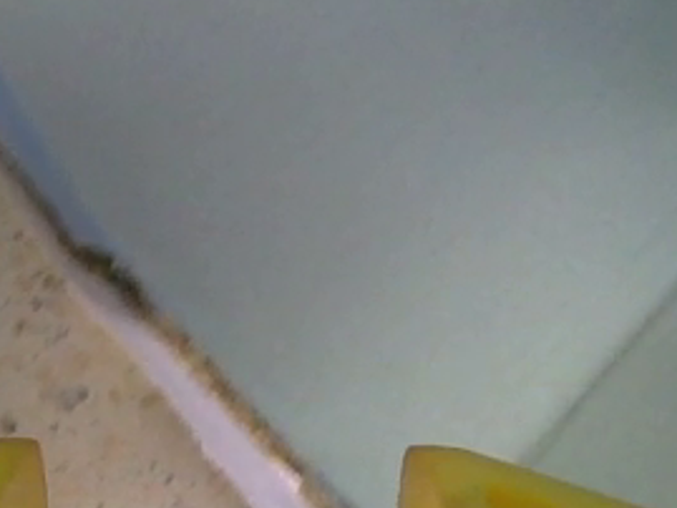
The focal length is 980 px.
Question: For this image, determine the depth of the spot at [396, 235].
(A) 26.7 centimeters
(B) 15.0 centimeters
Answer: (B)

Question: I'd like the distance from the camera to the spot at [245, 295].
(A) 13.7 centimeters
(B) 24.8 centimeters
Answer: (A)

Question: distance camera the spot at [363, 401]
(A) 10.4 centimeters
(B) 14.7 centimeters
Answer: (B)

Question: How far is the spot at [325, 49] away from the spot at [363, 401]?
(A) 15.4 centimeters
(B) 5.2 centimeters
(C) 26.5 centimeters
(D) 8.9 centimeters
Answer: (B)

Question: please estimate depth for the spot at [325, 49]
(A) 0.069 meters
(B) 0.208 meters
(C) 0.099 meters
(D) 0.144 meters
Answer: (D)

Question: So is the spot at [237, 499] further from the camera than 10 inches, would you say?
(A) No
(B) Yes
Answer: (A)

